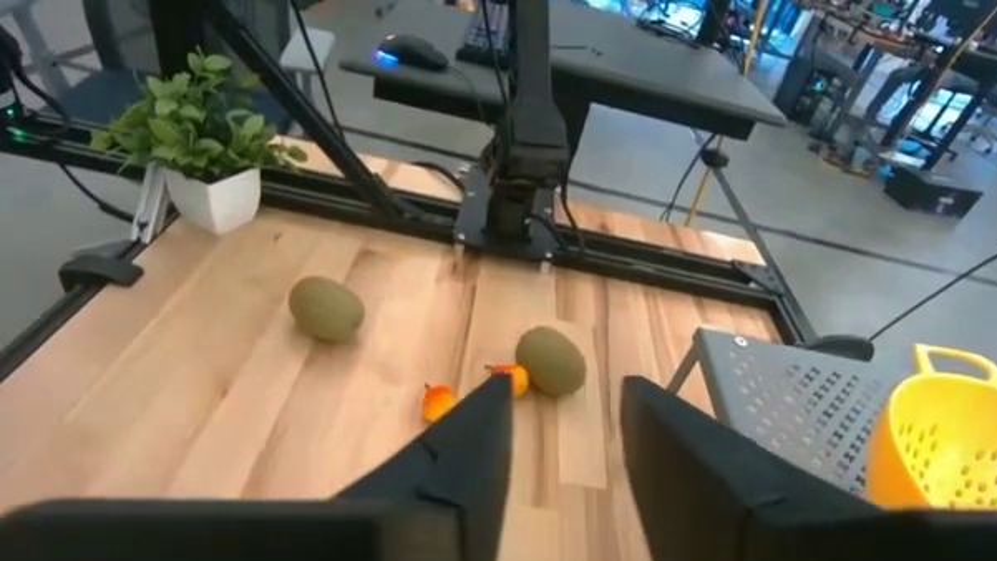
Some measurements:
Turning the image 90 degrees counterclockwise, in which half would the yellow perforated bowl near (964, 439) land, bottom or top?
=> top
Relative to the yellow perforated bowl near (964, 439), is the camera's pointing error a rightward one?
=> no
